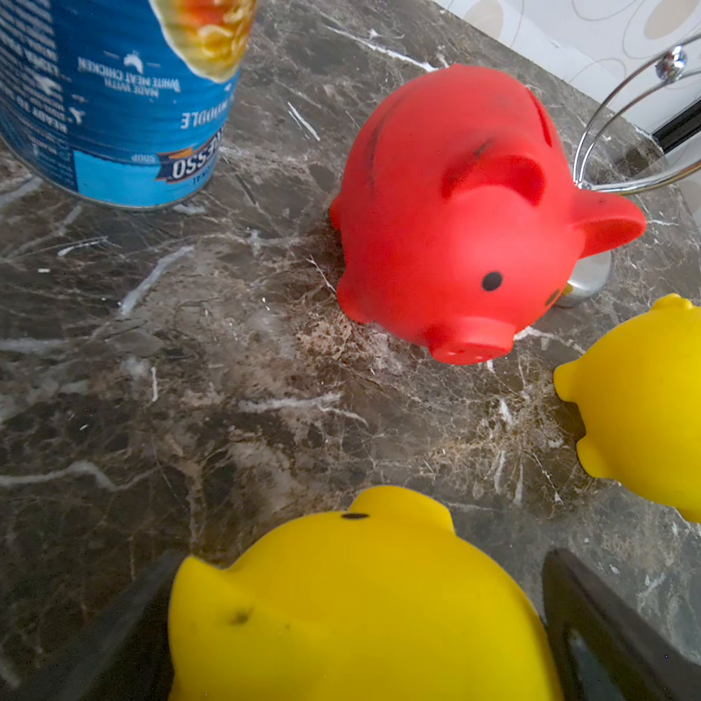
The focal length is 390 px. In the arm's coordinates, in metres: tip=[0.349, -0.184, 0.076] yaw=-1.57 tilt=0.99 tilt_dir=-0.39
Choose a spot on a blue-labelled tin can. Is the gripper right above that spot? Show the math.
Blue-labelled tin can: at (108, 81)
Spot straight below the gripper: (362, 571)
Error right in the image ~ -0.080 m
Error up in the image ~ 0.121 m
Image right, in the arm's axes = (cos(yaw), sin(yaw)) = (cos(-1.57), sin(-1.57)) = (0.001, -1.000)
Image up, in the arm's axes = (-sin(yaw), cos(yaw)) = (1.000, 0.001)
Move = error right * image right + error up * image up = -0.080 * (0.001, -1.000) + 0.121 * (1.000, 0.001) = (0.121, 0.080) m
New position = tip + move = (0.349, -0.184) + (0.121, 0.080) = (0.470, -0.104) m
Length of the move = sqrt(0.121**2 + 0.080**2) = 0.145 m
Lined up (within 0.02 m)? 0.145 >= 0.02, so no
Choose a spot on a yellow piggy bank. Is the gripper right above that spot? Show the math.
Yellow piggy bank: at (700, 429)
Spot straight below the gripper: (362, 571)
Error right in the image ~ 0.197 m
Error up in the image ~ 0.053 m
Image right, in the arm's axes = (cos(yaw), sin(yaw)) = (cos(-1.57), sin(-1.57)) = (0.001, -1.000)
Image up, in the arm's axes = (-sin(yaw), cos(yaw)) = (1.000, 0.001)
Move = error right * image right + error up * image up = 0.197 * (0.001, -1.000) + 0.053 * (1.000, 0.001) = (0.053, -0.197) m
New position = tip + move = (0.349, -0.184) + (0.053, -0.197) = (0.402, -0.381) m
Length of the move = sqrt(0.053**2 + (-0.197)**2) = 0.204 m
Lined up (within 0.02 m)? 0.204 >= 0.02, so no
